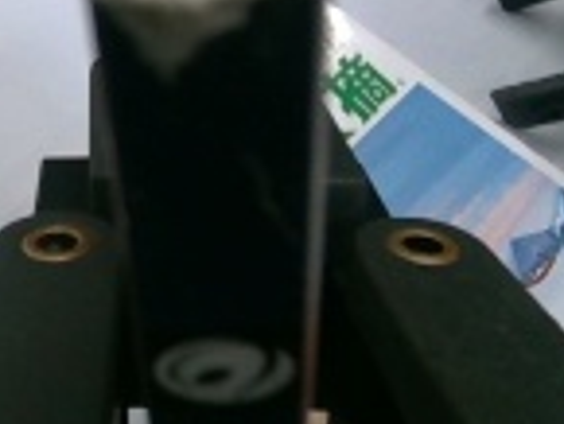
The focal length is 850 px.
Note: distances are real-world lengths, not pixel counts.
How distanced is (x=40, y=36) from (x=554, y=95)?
244mm

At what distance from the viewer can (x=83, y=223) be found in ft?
0.264

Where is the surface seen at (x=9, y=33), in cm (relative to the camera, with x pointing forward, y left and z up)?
(39.4, 13.3, 8.8)

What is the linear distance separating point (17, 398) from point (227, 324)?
0.050ft

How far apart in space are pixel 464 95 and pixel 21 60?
0.223 metres

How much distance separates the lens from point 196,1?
43 millimetres

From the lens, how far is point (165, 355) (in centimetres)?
6.2

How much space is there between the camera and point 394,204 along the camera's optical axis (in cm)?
37.9

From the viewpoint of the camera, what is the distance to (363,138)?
1.283ft

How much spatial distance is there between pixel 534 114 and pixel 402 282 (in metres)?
0.365

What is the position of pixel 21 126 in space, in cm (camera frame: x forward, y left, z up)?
(36.7, 11.8, 3.8)

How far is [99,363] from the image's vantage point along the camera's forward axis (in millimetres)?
62

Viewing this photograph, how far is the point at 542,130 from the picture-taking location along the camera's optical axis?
0.443 meters

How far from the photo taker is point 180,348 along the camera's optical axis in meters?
0.061

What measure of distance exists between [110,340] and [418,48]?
411mm

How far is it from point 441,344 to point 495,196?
33.9cm

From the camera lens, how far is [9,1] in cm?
40.4

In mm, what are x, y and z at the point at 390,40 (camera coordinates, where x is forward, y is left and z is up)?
(454, -56, 91)
